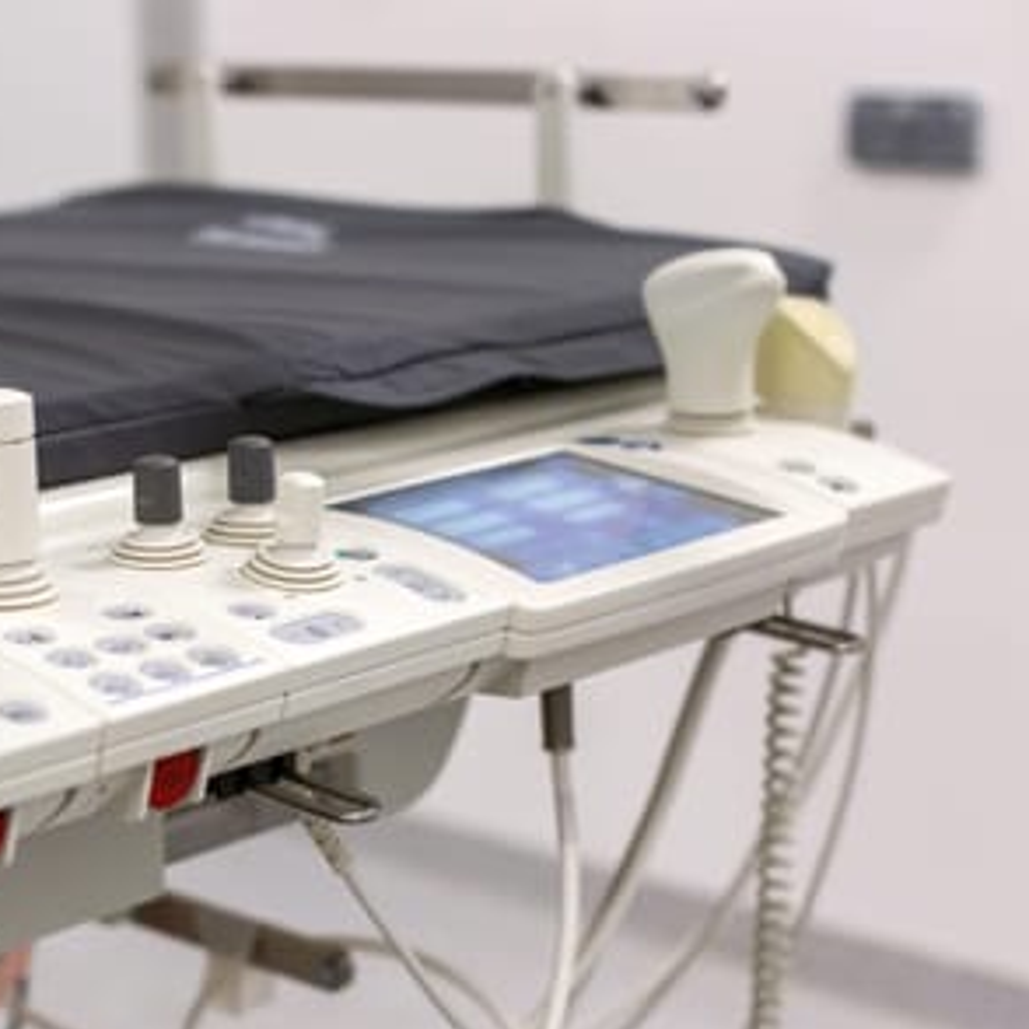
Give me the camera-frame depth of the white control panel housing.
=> approx. 174cm
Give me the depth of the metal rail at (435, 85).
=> approx. 278cm
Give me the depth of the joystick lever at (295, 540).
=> approx. 185cm
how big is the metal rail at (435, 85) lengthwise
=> approx. 42cm
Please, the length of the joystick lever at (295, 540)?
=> approx. 6cm
